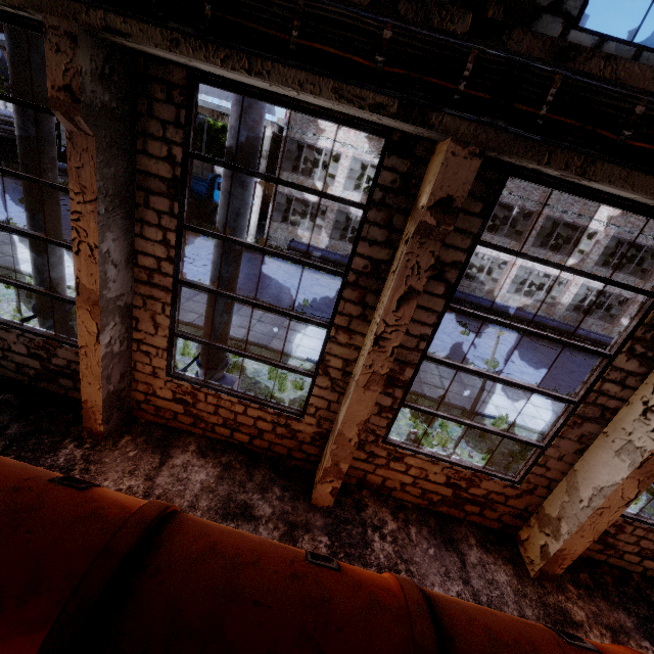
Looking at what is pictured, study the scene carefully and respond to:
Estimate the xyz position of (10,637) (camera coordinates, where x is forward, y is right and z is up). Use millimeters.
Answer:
(2559, -2475, -2427)

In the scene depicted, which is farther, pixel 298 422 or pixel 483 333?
pixel 483 333

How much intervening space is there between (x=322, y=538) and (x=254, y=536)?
8.01ft

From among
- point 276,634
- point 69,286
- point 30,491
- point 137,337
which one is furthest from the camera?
point 69,286

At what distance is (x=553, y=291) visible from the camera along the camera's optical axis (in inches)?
1321

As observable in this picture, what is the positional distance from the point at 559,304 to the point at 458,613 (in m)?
25.9

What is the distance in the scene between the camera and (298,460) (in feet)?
22.9

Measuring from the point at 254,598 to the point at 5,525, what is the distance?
2.40 meters

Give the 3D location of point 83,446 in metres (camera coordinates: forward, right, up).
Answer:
(6.23, -4.65, -2.27)

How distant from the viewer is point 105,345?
5.58 metres

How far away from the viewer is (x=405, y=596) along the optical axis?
3467mm

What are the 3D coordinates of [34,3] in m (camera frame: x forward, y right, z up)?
(3.52, -3.15, 3.48)

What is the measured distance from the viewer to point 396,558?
19.4 feet

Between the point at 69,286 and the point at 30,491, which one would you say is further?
the point at 69,286

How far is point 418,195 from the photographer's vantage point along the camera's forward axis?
4.57 meters

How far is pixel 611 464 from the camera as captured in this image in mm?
5438

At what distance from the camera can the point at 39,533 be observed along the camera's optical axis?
9.95 ft

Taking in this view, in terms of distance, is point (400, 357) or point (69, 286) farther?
point (69, 286)

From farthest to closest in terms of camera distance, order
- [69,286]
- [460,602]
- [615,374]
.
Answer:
[69,286] → [615,374] → [460,602]

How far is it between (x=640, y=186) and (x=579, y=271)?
1.56 metres

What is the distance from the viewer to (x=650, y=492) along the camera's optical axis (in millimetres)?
10344

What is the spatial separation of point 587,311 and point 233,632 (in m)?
38.1

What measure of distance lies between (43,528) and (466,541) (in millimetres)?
6984
